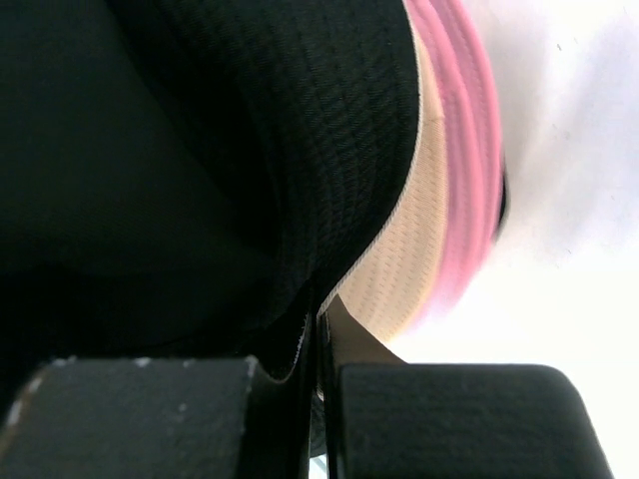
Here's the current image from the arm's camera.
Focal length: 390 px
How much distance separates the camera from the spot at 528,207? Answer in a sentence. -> From the lens, the spot at 528,207 is about 24.4cm away.
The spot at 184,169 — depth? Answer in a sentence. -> The camera sees the spot at 184,169 at a depth of 20.4cm.
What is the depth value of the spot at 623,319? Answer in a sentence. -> The spot at 623,319 is at a depth of 21.2cm.
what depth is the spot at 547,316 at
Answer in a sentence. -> In this image, the depth of the spot at 547,316 is roughly 24.0cm.
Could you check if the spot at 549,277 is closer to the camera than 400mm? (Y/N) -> Y
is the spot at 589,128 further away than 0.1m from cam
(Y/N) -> Y
